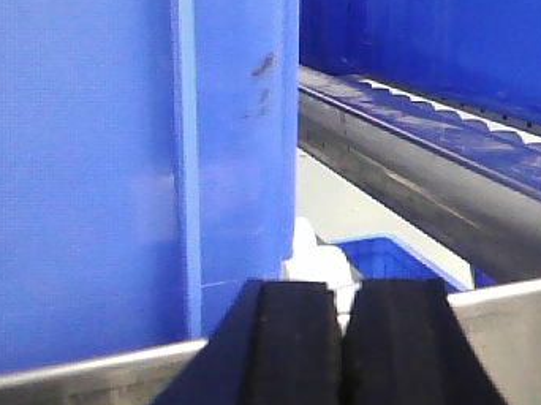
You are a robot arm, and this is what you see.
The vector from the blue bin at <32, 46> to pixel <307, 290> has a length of 10.1 centimetres.
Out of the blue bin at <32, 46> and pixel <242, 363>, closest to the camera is pixel <242, 363>.
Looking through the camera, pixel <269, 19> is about 19.8 centimetres away.
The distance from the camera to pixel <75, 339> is 20.8 centimetres.
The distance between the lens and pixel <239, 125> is 20.4 centimetres.
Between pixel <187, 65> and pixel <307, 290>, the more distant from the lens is pixel <187, 65>.
